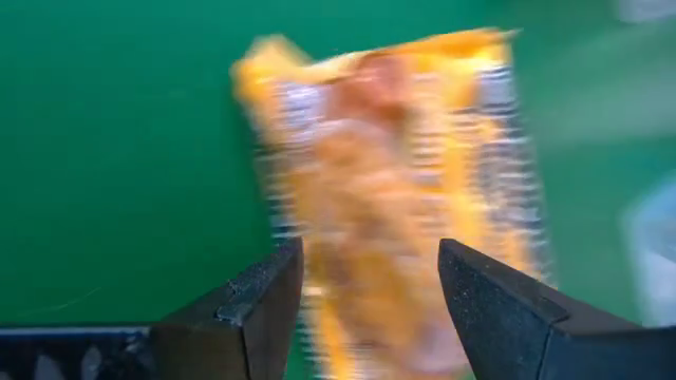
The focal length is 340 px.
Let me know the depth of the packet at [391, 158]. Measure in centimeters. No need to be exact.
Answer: 11 centimeters.
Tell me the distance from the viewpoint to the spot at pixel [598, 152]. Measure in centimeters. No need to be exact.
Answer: 24 centimeters.
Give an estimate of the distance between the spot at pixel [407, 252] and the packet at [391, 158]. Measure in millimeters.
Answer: 30 millimeters.
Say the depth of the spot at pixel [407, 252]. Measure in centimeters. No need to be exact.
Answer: 11 centimeters.
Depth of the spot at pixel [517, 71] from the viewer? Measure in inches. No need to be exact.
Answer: 8 inches.
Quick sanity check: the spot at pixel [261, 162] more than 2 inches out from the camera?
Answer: Yes.
